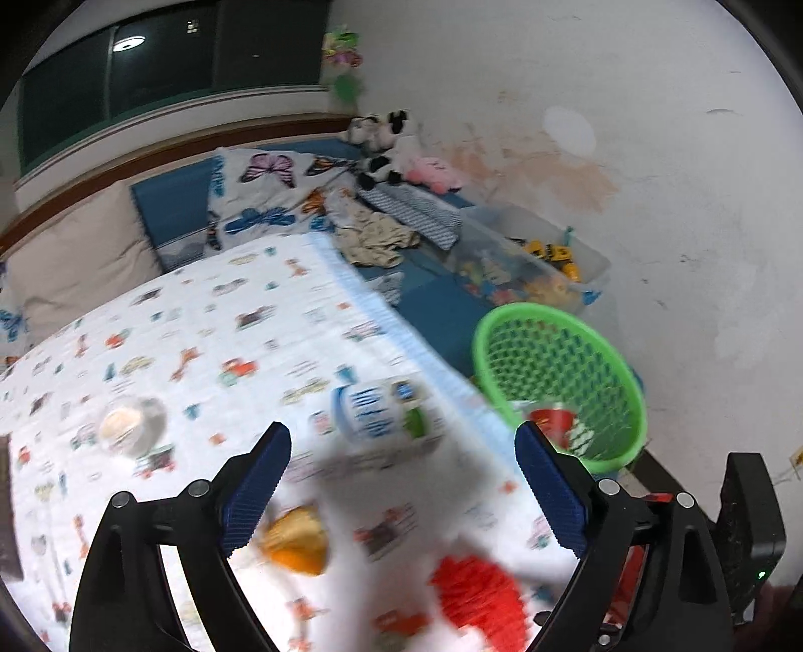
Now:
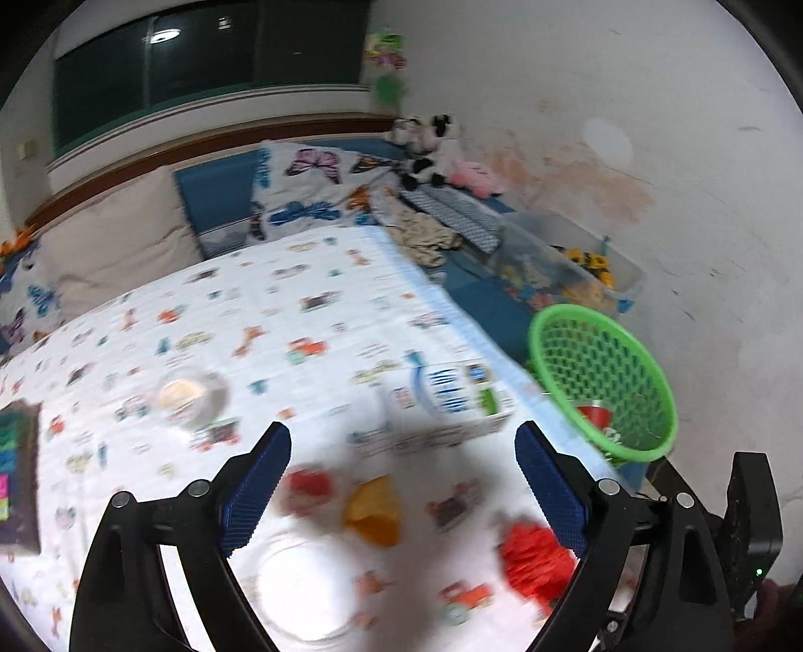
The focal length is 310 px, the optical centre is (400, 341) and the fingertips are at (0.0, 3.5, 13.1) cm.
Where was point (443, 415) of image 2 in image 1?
[364, 440]
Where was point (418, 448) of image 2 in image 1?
[345, 473]
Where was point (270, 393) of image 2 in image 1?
[203, 418]
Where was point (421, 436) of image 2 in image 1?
[344, 462]
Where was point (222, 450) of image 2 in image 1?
[161, 477]
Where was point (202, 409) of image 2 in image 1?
[141, 436]
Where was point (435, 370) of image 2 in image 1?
[358, 390]
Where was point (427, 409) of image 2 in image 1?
[346, 434]
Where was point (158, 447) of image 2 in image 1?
[108, 475]
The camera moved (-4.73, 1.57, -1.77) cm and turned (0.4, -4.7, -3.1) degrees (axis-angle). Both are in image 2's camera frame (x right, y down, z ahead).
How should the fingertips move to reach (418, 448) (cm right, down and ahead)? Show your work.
Same point in image 1: (345, 473)
Lens distortion: too large to triangulate
Depth ≈ 25.4 cm
Right of the camera ≈ 1.5 cm
Down from the camera ≈ 9.2 cm
Offset = (right, down, depth) - fingertips = (1.5, 9.2, 25.4) - (0.0, 3.5, 13.1) = (1.5, 5.7, 12.3) cm
Between the fingers? no
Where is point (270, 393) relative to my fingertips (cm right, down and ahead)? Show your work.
Same point in image 1: (203, 418)
Lens distortion: too large to triangulate
Depth ≈ 28.3 cm
Right of the camera ≈ -12.8 cm
Down from the camera ≈ 5.2 cm
Offset = (right, down, depth) - fingertips = (-12.8, 5.2, 28.3) - (0.0, 3.5, 13.1) = (-12.8, 1.7, 15.2) cm
Between the fingers? no
